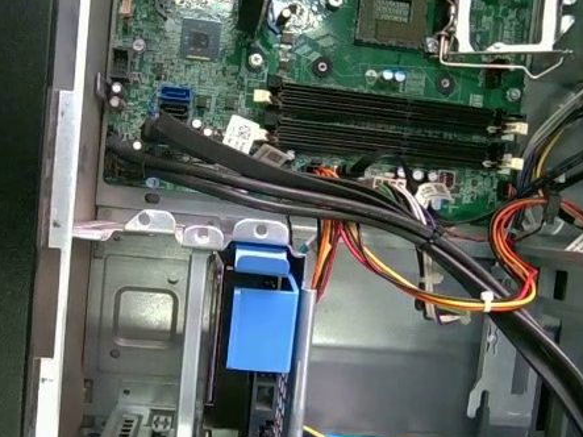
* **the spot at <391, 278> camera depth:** 24.7 cm
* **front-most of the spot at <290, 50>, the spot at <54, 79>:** The spot at <54, 79>
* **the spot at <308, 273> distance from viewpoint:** 25.3 cm
